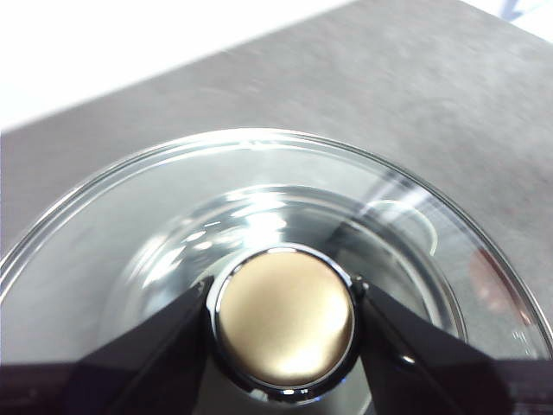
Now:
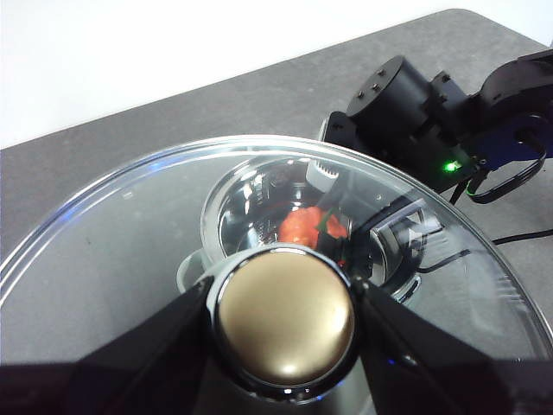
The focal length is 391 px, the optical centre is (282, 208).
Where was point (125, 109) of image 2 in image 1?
[1, 129]
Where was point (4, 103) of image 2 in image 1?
out of view
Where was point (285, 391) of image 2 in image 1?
moved
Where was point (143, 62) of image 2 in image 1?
[18, 64]
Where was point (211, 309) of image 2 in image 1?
moved
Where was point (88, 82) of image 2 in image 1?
out of view
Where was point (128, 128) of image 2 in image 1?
[6, 157]
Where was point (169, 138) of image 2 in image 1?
[67, 169]
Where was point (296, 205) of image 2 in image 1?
out of view
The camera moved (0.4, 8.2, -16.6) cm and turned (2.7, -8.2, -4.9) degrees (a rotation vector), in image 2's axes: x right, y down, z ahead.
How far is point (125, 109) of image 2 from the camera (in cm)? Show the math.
Match in image 1: (1, 129)
Lens distortion: small
Corrected for the turn = (1, 129) rotated by (-2.7, 8.2, 4.9) degrees = (86, 135)
Shift in x = 86 - 125 = -39 px
Pixels from centre = 86 - 282 = -196 px
Depth = (focal length * move right - pixels from centre * move ahead) / shift = (391 * 0.4 - (-196) * (-16.6)) / (-39) = (156.4 - 3253.6) / (-39) = -3097.2 / (-39) = 79.4 cm
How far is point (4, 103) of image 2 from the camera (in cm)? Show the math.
Match in image 1: out of view, so can't triangulate
Depth: about 66.2 cm
